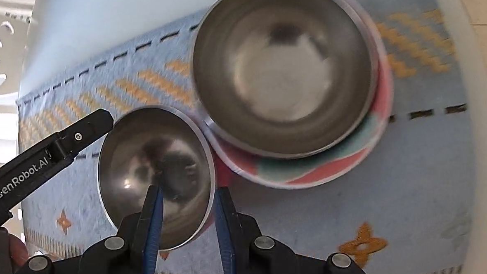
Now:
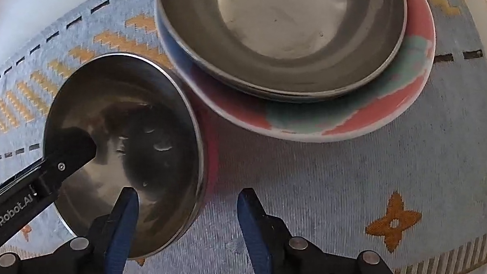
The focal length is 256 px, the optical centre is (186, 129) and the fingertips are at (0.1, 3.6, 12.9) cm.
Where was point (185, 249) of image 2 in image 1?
[200, 249]
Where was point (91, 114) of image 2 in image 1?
[137, 146]
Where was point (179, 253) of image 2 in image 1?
[195, 252]
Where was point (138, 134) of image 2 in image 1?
[170, 162]
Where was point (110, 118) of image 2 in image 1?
[150, 149]
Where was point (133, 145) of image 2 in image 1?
[166, 170]
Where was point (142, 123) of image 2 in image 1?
[173, 154]
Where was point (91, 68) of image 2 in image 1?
[137, 113]
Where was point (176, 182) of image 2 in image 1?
[195, 198]
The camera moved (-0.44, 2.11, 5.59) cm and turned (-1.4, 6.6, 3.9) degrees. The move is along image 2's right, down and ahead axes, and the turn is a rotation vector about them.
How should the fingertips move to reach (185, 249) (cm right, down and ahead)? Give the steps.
In image 1: (200, 249)
Lens distortion: too large to triangulate
Depth by eye ≈ 17.5 cm
Right of the camera ≈ 0.0 cm
Down from the camera ≈ 9.0 cm
From the fingertips = (right, down, depth) − fingertips = (0.0, 9.0, 17.5) − (0.1, 3.6, 12.9) = (-0.1, 5.4, 4.6) cm
Between the fingers? no
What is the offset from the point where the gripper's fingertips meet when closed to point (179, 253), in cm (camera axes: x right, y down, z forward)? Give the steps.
In image 1: (195, 252)
Lens distortion: too large to triangulate
Depth by eye ≈ 17.8 cm
Right of the camera ≈ -0.5 cm
Down from the camera ≈ 9.5 cm
From the fingertips = (right, down, depth) − fingertips = (-0.5, 9.5, 17.8) − (0.1, 3.6, 12.9) = (-0.6, 5.9, 4.9) cm
Between the fingers? no
